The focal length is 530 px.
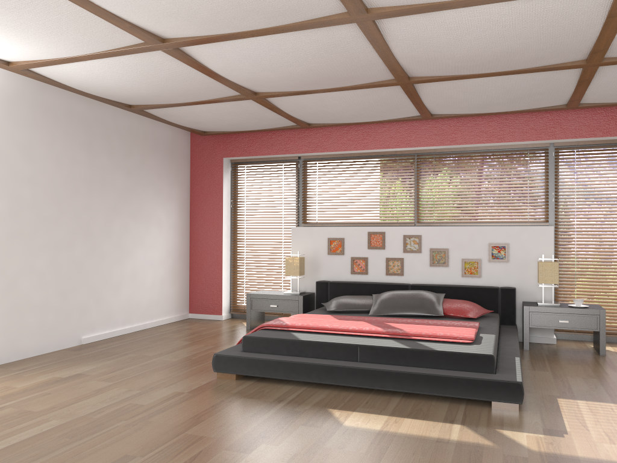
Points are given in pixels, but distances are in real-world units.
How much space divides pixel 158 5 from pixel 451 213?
163 inches

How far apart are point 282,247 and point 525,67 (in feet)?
12.3

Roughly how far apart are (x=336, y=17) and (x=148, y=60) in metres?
1.56

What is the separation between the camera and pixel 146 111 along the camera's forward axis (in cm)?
561

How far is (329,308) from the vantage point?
17.7 feet

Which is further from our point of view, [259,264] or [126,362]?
[259,264]

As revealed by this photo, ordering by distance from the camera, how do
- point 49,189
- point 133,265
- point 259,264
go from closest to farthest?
point 49,189
point 133,265
point 259,264

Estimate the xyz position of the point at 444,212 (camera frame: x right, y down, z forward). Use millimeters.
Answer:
(1563, -217, 6120)

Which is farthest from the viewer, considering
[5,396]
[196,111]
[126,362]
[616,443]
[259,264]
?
[259,264]

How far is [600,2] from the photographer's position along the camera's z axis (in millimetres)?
2956

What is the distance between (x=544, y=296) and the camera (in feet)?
18.0

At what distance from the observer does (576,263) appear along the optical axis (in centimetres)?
564

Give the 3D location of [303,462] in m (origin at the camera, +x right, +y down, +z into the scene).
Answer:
(-0.02, 1.10, 2.54)

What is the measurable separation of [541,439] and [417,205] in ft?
12.1

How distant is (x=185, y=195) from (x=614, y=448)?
5552 mm

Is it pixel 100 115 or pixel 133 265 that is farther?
pixel 133 265

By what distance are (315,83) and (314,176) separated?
2408 millimetres

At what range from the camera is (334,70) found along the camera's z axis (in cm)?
404

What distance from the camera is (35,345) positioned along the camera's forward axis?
4.78 metres

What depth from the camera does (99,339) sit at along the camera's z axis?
550 centimetres

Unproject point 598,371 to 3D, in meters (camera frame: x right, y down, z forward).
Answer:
(2.35, 1.13, 4.33)

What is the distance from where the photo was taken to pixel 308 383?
393 centimetres

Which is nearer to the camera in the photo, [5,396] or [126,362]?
[5,396]
